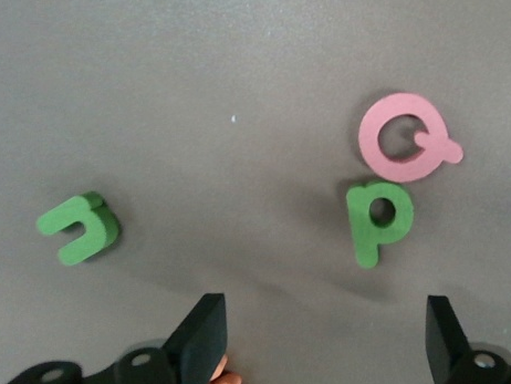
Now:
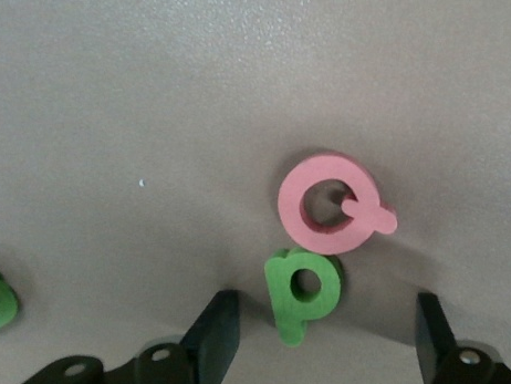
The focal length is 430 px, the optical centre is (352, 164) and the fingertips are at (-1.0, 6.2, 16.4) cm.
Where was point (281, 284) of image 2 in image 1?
[361, 212]
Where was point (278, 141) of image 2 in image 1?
[356, 81]
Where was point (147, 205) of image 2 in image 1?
[238, 138]
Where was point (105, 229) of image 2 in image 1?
[199, 161]
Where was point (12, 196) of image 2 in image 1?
[117, 130]
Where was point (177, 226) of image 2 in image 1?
[264, 158]
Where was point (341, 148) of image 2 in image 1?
[413, 89]
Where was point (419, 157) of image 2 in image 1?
[481, 98]
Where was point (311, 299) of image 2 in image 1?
[387, 225]
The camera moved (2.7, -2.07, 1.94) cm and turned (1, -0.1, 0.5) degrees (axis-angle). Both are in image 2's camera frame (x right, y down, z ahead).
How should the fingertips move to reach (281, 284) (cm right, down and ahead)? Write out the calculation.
Same point in image 1: (361, 212)
Lens distortion: small
Without the rotation = (361, 212) rotated by (-1, 0.1, -0.5) degrees = (362, 220)
Parallax in x = 362 - 281 = 81 px
Pixels from centre = 362 - 352 = 10 px
Depth = (focal length * move right - pixels from centre * move ahead) / parallax = (430 * 2.7 - 10 * 1.94) / 81 = (1161 - 19.4) / 81 = 1141.6 / 81 = 14.1 cm
Right of the camera = (x - centre x) * depth / focal length = (281 - 352) * 14.1 / 430 = -2.3 cm
Down from the camera = (y - centre y) * depth / focal length = (284 - 164) * 14.1 / 430 = 3.9 cm
From the fingertips = (right, down, depth) - fingertips = (-2.3, 3.9, 14.1) - (-1.0, 6.2, 16.4) = (-1.3, -2.3, -2.3) cm
Is that point where the fingertips would close? no
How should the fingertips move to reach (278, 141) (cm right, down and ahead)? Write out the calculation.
Same point in image 1: (356, 81)
Lens distortion: small
Without the rotation = (356, 81) rotated by (-1, 0.1, -0.5) degrees = (356, 89)
Parallax in x = 356 - 278 = 78 px
Pixels from centre = 356 - 352 = 4 px
Depth = (focal length * move right - pixels from centre * move ahead) / parallax = (430 * 2.7 - 4 * 1.94) / 78 = (1161 - 7.76) / 78 = 1153.24 / 78 = 14.8 cm
Right of the camera = (x - centre x) * depth / focal length = (278 - 352) * 14.8 / 430 = -2.5 cm
Down from the camera = (y - centre y) * depth / focal length = (141 - 164) * 14.8 / 430 = -0.8 cm
From the fingertips = (right, down, depth) - fingertips = (-2.5, -0.8, 14.8) - (-1.0, 6.2, 16.4) = (-1.5, -7.0, -1.6) cm
Is that point where the fingertips would close? no
